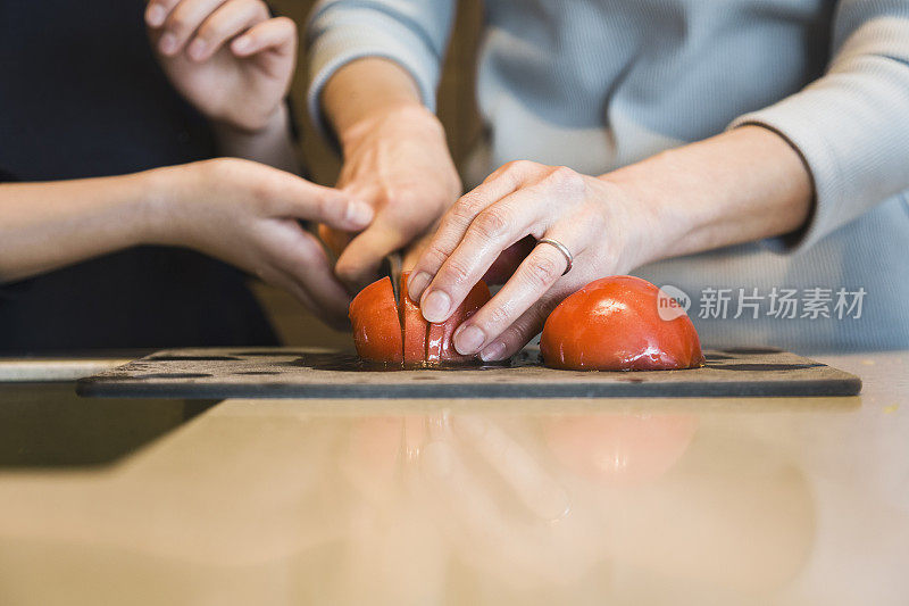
What is the longest dimension of the red tomato seen at (618,330)? Round it. Answer: ~8 centimeters
Work out how long the cutting board seen at (452,382) is. Round it. Answer: ~36 centimeters
